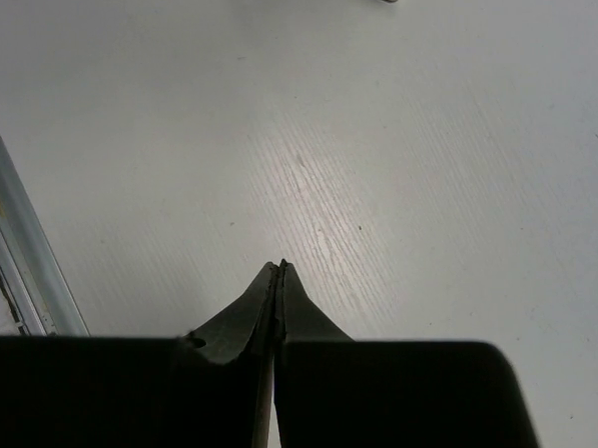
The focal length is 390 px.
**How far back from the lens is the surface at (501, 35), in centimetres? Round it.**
38 cm

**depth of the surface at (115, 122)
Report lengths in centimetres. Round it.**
32 cm

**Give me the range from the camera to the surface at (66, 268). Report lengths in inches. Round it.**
12 in

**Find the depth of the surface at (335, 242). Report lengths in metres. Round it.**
0.33 m

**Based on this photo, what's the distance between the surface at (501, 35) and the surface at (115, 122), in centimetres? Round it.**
36 cm

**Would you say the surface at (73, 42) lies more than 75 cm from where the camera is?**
No

